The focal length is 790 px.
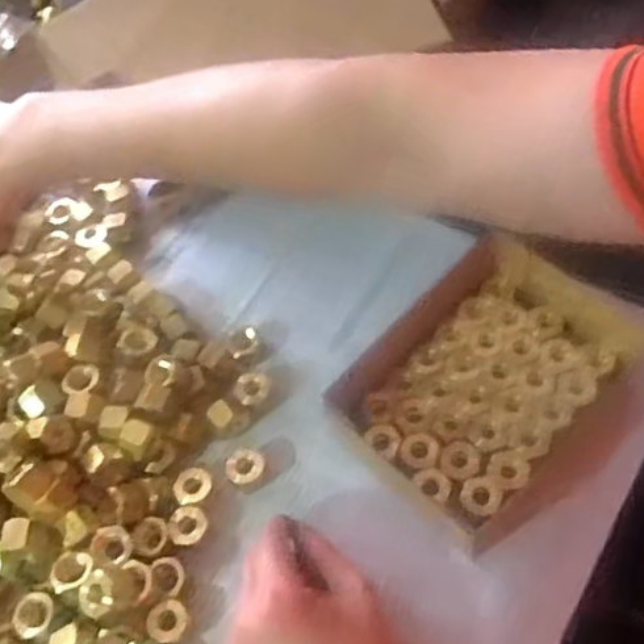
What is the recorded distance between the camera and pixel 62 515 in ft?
1.46

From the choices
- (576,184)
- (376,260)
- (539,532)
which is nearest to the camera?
(576,184)

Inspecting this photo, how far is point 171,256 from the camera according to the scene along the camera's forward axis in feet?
1.91

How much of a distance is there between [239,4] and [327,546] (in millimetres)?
350

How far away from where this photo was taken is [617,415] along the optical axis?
18.61 inches

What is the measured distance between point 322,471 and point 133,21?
316 millimetres

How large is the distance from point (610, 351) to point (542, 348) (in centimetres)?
4.1

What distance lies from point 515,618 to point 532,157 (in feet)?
0.85

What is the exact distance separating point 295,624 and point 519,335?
22.8 cm

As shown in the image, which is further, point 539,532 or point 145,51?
point 145,51

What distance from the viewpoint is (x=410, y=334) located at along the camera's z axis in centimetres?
47.7

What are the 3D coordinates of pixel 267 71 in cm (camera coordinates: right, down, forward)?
(-2.7, -12.3, 38.4)

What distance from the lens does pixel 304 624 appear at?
0.38m

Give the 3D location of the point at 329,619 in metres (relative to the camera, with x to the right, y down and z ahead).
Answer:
(0.004, 0.144, 0.387)

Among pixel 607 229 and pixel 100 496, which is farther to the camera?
pixel 100 496

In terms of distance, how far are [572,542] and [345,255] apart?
24.3 cm

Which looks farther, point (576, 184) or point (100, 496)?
point (100, 496)

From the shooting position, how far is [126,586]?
0.43 meters

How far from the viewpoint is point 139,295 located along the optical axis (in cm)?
53.9

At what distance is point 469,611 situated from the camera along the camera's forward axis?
1.427 feet

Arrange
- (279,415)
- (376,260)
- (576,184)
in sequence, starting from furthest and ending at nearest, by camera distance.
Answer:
(376,260)
(279,415)
(576,184)

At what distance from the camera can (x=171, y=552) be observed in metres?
0.46

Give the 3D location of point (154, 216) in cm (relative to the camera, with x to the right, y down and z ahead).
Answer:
(-12.5, -7.9, 59.4)
